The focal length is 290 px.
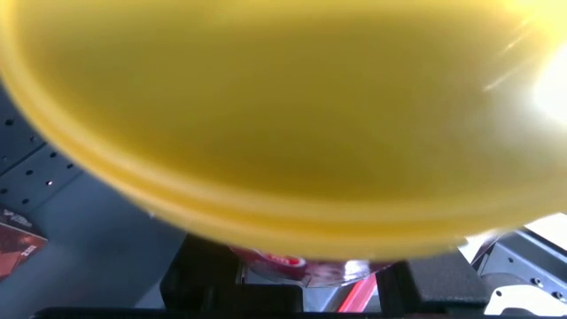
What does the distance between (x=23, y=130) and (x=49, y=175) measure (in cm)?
5.7

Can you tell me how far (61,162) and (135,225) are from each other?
4.05 inches

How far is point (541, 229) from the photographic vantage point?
0.369 m

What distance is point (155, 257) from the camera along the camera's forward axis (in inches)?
10.77

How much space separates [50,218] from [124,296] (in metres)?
0.121

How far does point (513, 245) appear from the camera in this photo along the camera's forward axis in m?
0.372

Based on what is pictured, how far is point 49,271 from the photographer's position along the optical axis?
26.8 cm

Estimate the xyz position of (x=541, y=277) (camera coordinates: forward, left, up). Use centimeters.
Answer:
(36.3, -31.1, -14.4)

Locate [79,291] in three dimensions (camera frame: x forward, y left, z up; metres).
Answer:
(0.259, 0.186, -0.117)

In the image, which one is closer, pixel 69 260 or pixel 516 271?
pixel 69 260

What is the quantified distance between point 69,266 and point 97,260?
0.98 inches

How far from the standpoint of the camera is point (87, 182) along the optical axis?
316 millimetres

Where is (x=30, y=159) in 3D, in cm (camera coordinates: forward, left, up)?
(27.3, 24.1, 0.1)

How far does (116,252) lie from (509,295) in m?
0.429

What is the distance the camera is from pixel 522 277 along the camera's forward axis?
0.363 meters

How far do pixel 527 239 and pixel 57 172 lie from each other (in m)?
0.551

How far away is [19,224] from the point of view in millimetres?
263

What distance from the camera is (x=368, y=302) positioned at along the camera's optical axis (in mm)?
253

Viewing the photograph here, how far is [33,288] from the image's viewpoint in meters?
0.261

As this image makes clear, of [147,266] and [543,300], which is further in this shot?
[543,300]
